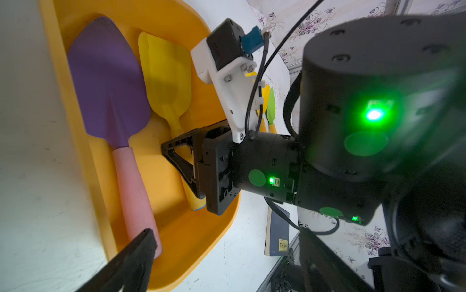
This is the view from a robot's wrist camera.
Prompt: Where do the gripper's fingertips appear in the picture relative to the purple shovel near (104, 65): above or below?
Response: Below

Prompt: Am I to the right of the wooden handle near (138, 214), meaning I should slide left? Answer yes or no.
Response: Yes

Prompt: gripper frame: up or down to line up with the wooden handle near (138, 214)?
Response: Down

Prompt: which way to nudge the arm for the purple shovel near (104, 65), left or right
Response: Left

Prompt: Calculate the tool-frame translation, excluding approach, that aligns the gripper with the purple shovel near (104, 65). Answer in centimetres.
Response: Left by 12.2 centimetres / up by 8.0 centimetres

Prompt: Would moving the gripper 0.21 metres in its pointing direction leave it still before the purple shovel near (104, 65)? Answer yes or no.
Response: No

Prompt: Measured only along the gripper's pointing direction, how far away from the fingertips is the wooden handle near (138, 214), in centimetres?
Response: Approximately 5.0 centimetres

